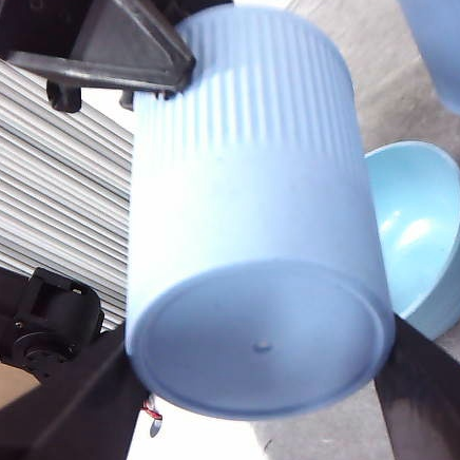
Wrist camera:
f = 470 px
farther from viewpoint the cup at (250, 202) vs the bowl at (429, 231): bowl
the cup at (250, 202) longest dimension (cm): 9.9
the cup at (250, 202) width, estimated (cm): 5.3
